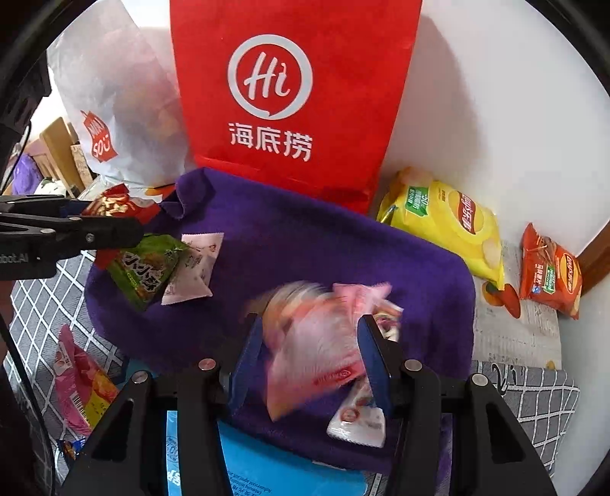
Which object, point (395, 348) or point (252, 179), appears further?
point (252, 179)

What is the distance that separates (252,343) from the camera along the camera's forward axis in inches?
3.66

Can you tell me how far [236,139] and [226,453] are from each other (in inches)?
10.42

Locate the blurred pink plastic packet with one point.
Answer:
(317,351)

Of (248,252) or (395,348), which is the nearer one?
(395,348)

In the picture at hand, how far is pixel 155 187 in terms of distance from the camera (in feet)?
0.94

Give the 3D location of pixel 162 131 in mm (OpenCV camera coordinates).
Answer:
(-190, -165, 224)

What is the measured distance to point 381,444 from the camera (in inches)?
4.60

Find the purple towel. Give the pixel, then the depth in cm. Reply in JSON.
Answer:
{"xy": [305, 237], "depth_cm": 24.2}

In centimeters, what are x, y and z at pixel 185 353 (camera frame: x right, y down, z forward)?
(-10.3, 7.7, 16.1)

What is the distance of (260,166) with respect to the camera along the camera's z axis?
23.4cm

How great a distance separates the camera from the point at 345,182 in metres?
0.21

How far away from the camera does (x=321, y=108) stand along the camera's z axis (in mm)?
162

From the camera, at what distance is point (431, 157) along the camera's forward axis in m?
0.26

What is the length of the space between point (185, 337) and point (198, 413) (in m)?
0.14

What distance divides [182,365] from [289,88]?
0.785 ft

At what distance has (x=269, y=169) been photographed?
9.13 inches

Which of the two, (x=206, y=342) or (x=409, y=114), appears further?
(x=409, y=114)

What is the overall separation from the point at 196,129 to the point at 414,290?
294 mm
